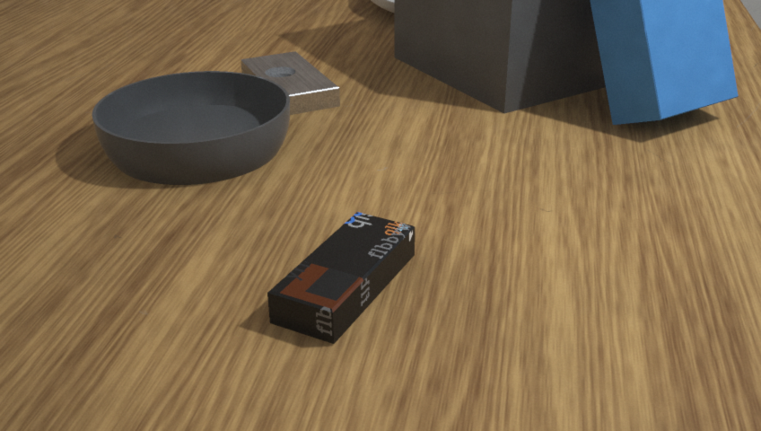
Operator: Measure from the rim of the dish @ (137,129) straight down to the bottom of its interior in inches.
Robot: 0.7 in
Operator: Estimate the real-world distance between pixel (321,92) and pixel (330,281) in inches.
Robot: 7.4 in
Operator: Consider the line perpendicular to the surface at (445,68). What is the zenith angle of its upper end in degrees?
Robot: 90°
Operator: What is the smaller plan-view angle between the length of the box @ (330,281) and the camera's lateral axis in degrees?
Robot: 63°
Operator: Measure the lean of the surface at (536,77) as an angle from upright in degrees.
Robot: 0°
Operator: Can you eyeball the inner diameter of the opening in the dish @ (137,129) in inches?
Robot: 3.5 in
